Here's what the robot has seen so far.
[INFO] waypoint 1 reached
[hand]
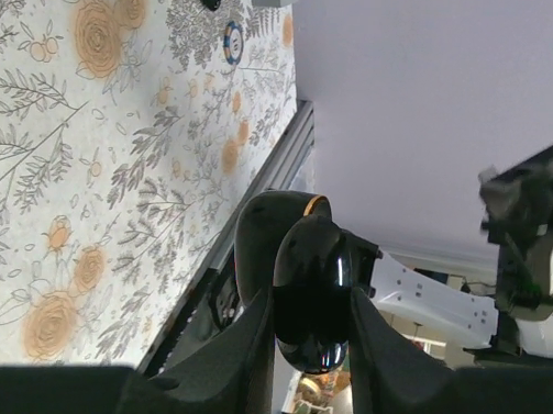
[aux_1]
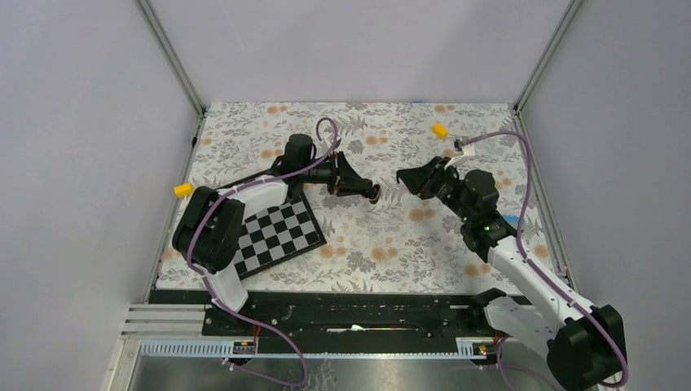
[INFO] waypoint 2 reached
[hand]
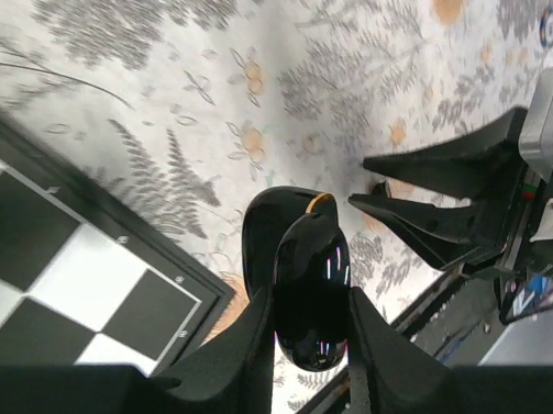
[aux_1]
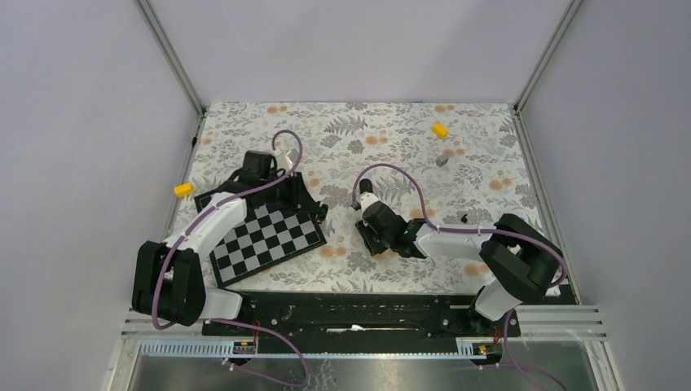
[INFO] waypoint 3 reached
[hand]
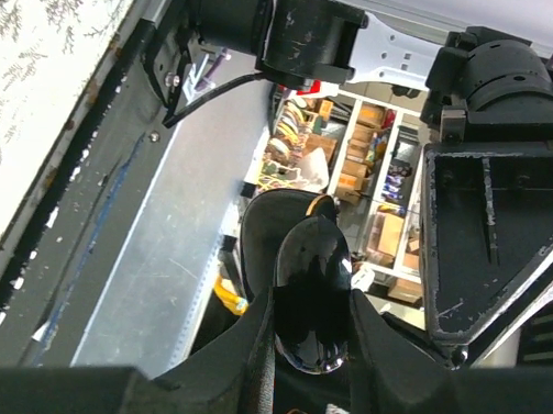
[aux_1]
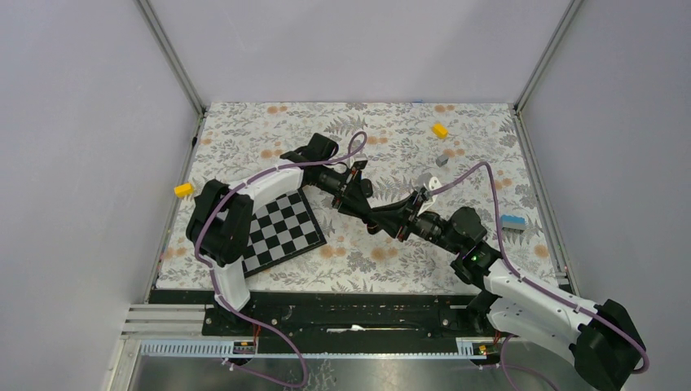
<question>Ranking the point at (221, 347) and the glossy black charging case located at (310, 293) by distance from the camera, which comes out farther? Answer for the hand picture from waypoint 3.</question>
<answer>glossy black charging case located at (310, 293)</answer>
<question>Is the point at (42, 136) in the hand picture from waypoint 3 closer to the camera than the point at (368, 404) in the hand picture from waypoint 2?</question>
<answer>Nope.</answer>
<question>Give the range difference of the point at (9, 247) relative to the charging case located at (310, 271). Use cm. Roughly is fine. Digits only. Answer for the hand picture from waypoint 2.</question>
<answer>6</answer>
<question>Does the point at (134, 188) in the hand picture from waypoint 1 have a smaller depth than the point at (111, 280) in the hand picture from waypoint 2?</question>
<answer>Nope.</answer>
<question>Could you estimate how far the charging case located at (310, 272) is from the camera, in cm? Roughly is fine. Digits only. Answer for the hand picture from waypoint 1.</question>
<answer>13</answer>
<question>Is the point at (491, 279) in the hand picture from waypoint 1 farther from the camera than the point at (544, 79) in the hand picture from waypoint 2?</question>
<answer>Yep.</answer>
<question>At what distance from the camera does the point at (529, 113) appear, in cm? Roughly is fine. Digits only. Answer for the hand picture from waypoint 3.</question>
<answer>20</answer>
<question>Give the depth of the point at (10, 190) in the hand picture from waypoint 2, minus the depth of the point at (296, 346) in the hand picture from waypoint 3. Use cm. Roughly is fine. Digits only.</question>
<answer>5</answer>
